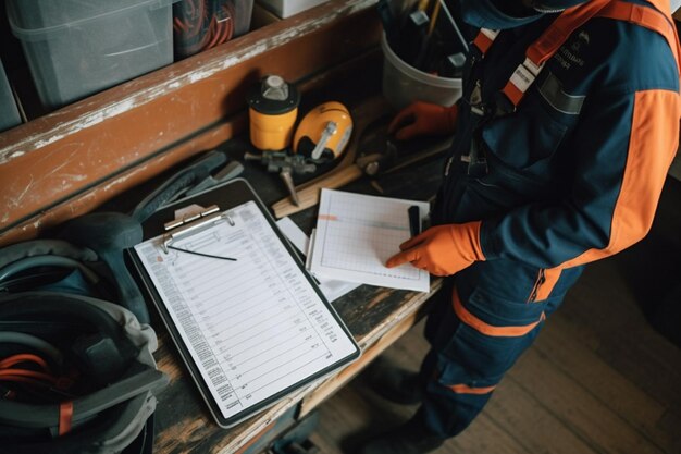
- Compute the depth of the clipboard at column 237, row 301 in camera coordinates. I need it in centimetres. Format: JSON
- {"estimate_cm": 123.0}
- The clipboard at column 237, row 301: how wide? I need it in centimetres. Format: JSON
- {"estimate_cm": 21.6}
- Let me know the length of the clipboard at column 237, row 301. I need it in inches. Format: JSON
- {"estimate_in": 12.6}
